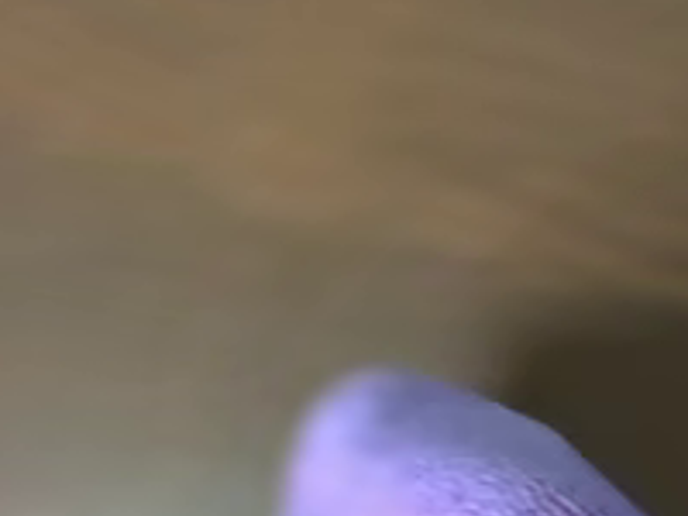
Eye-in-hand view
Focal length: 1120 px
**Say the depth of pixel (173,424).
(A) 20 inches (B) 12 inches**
(A) 20 inches

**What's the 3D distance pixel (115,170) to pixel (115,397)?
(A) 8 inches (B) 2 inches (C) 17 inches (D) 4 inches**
(D) 4 inches

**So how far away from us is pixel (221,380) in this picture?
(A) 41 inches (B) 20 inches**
(B) 20 inches

